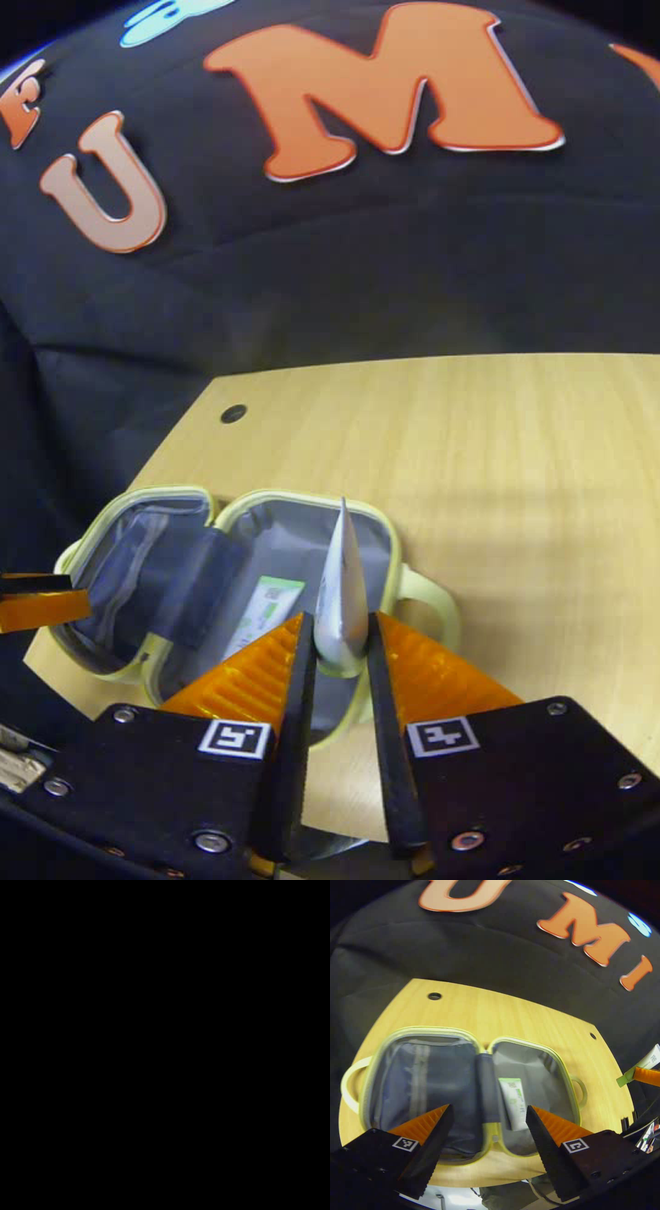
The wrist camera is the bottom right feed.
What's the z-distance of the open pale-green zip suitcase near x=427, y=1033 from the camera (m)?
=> Depth: 0.285 m.
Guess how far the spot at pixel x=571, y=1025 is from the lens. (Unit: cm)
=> About 69.7 cm from the camera.
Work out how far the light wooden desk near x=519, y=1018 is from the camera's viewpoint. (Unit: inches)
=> The light wooden desk near x=519, y=1018 sits about 22.3 in away.
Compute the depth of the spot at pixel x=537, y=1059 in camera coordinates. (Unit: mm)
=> Its depth is about 406 mm.
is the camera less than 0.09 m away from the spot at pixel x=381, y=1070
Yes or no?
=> No
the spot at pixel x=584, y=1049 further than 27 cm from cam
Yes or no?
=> Yes
